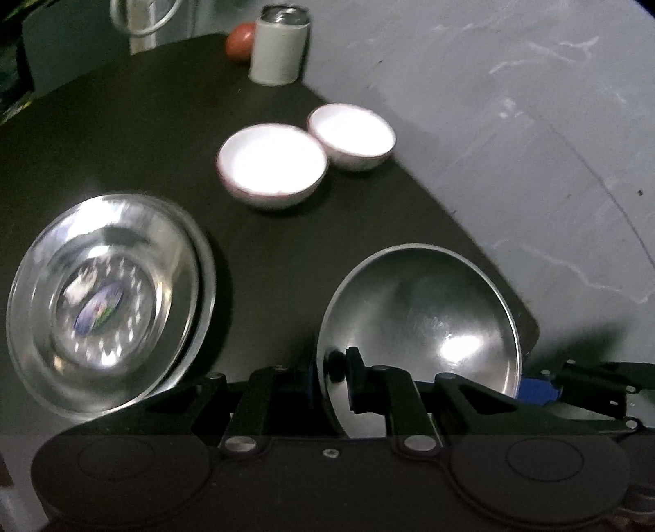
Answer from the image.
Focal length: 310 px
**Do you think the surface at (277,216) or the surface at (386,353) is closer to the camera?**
the surface at (386,353)

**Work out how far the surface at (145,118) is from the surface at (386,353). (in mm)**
349 mm

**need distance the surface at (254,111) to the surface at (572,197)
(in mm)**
334 mm

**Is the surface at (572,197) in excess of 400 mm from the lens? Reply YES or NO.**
NO

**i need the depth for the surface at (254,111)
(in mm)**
305 mm

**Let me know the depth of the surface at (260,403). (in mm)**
76 mm

